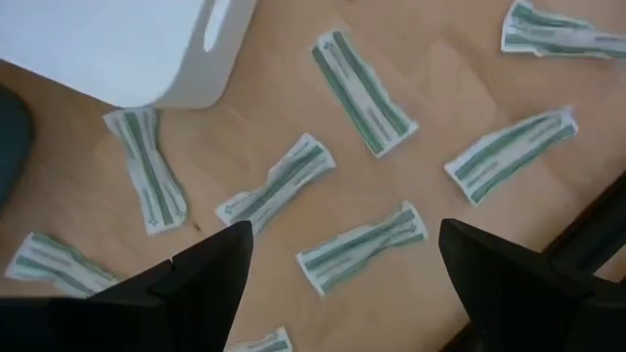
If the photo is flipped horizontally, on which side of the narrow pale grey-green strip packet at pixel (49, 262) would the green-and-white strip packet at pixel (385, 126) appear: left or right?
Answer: Left.
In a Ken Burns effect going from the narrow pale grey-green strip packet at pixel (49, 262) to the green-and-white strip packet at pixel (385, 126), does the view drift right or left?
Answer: Right.
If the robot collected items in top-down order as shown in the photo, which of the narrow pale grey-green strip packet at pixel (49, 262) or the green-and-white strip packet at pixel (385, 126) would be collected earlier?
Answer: The green-and-white strip packet.
